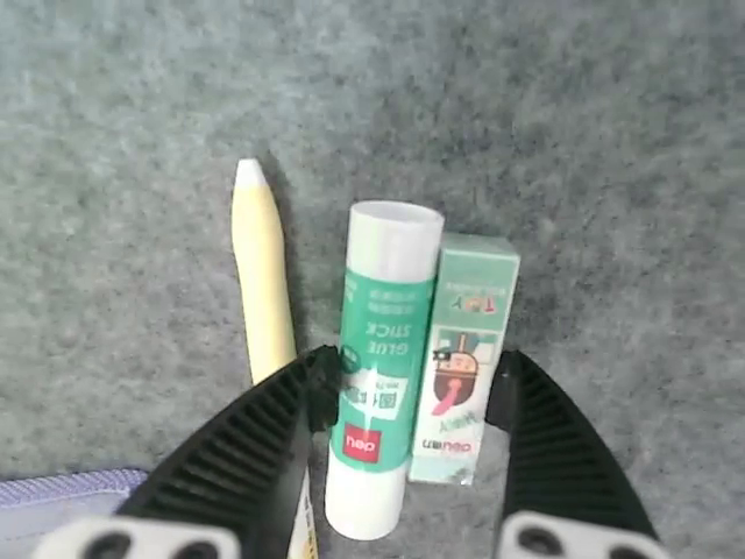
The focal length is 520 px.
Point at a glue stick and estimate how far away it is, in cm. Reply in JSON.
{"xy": [394, 235], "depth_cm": 10.8}
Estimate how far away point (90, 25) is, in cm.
10.8
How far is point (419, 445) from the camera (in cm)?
13.0
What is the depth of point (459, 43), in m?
0.106
